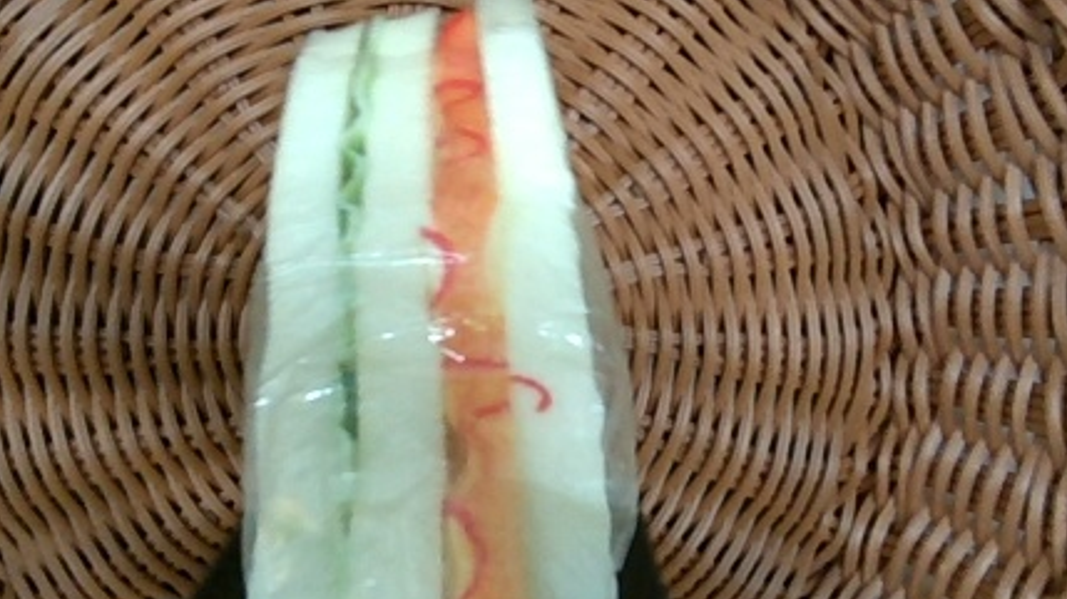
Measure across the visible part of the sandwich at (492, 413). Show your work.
Real span: about 5.4 cm
Edges: (246, 403), (631, 420)
Apparent span = sqrt((631 - 246)^2 + (420 - 403)^2) = 385 px
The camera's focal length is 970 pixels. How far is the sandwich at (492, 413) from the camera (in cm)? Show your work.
Depth = focal length * real span / apparent span = 970 * 5.4 / 385 = 13.6 cm
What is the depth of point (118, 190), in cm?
20.6
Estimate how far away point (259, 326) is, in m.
0.14
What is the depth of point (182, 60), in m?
0.21
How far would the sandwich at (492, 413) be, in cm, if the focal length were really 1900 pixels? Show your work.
Depth = focal length * real span / apparent span = 1900 * 5.4 / 385 = 26.6 cm
